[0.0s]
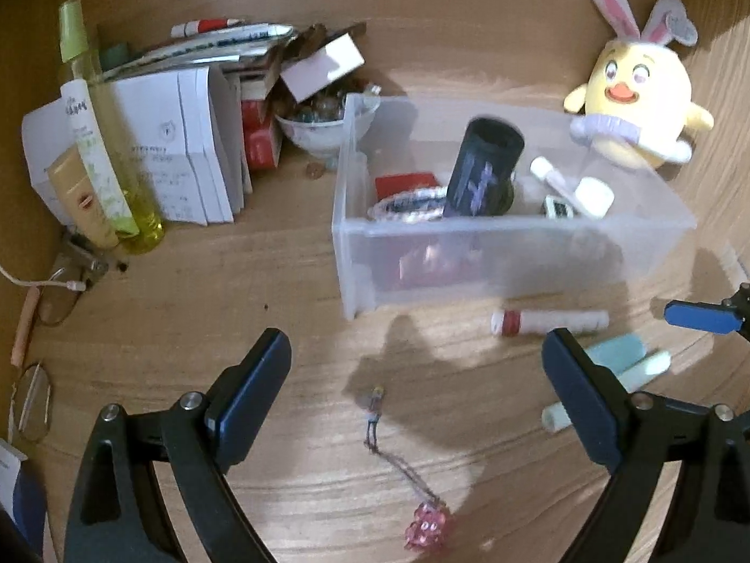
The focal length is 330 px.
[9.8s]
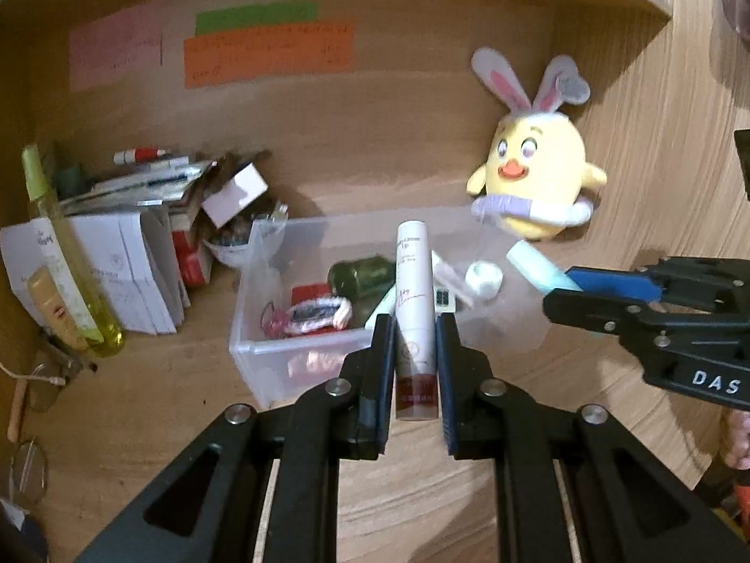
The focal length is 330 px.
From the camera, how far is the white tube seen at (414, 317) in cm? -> 11.8cm
